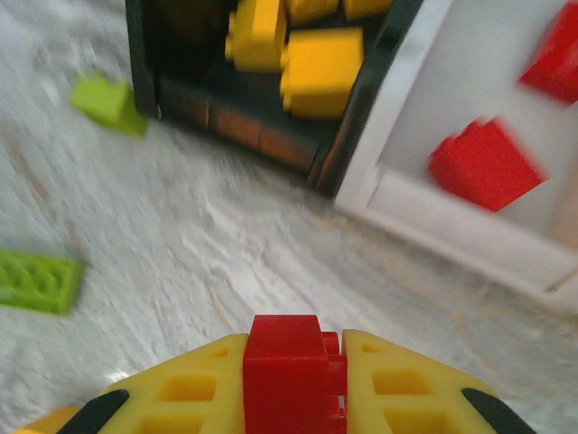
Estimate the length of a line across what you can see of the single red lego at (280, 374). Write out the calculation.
Real size ~ 2.0 cm
Edge pixels: (243, 374), (346, 374)
Size in the image = 346 - 243 = 103 px
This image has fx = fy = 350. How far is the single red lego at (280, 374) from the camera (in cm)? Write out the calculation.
Distance = focal length * real size / size in the image = 350 * 2.0 / 103 = 6.8 cm
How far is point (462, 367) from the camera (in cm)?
18.4
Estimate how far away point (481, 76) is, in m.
0.21
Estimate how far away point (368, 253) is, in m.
0.20
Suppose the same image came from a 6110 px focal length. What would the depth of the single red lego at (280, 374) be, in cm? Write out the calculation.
Distance = focal length * real size / size in the image = 6110 * 2.0 / 103 = 118.6 cm
